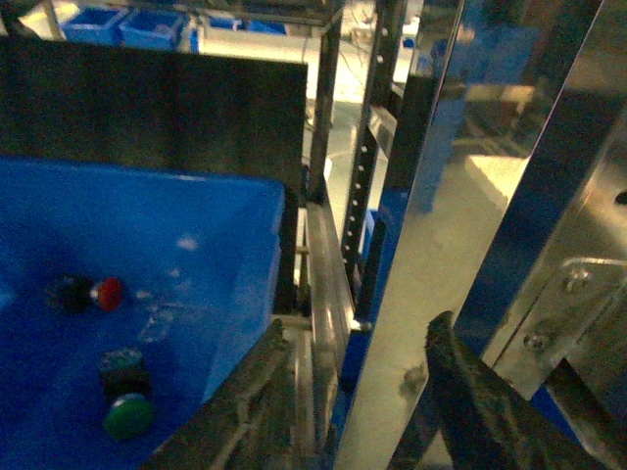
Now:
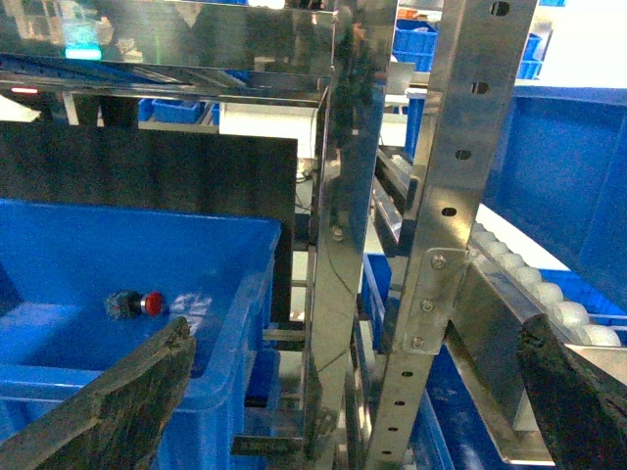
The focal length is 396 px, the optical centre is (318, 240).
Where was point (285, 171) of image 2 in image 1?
[290, 109]
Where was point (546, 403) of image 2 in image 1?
on the gripper
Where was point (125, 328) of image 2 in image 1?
[71, 328]
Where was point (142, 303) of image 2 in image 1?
[94, 292]
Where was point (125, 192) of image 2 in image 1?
[57, 137]
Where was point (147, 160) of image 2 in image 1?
[85, 88]
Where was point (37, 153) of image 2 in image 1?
out of view
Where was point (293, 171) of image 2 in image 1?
[301, 109]
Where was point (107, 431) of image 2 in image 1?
on the gripper
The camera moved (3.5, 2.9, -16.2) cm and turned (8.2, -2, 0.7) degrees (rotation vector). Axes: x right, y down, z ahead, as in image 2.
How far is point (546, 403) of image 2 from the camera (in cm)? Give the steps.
In image 1: it moves with the camera, so can't triangulate
Estimated depth: about 8.8 cm
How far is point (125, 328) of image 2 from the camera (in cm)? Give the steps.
In image 1: (71, 328)
Lens distortion: small
Without the rotation = (71, 328) rotated by (-8.2, 2, -0.7) degrees = (81, 390)
Shift in y = 390 - 328 = 62 px
Pixels from centre = 390 - 240 = 150 px
Depth = (focal length * move down - pixels from centre * move ahead) / shift = (396 * 2.9 - 150 * (-16.2)) / 62 = (1148.4 - (-2430)) / 62 = 3578.4 / 62 = 57.7 cm
